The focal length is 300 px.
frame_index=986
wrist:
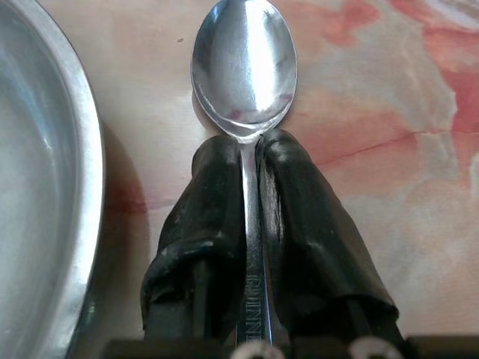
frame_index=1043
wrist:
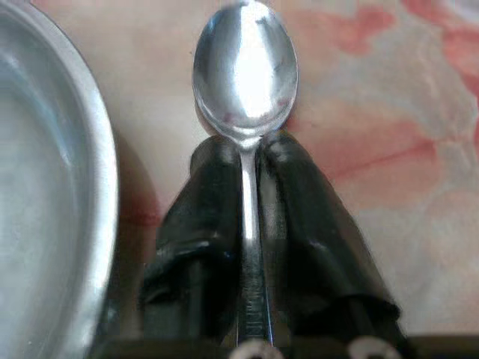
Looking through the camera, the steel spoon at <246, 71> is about 4.5 inches away.
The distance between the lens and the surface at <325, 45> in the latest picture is 5.0 inches.
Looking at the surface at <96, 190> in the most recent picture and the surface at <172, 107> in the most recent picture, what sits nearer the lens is the surface at <96, 190> in the most recent picture.
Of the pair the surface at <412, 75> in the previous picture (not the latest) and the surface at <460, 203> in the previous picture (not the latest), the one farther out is the surface at <412, 75> in the previous picture (not the latest).
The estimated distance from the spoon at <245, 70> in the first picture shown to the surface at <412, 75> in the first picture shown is 2.8 inches.
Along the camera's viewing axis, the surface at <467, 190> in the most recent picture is 4.1 inches out.
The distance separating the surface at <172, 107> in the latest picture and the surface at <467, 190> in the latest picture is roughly 4.3 inches.
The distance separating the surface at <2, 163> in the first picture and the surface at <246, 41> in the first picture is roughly 3.6 inches.
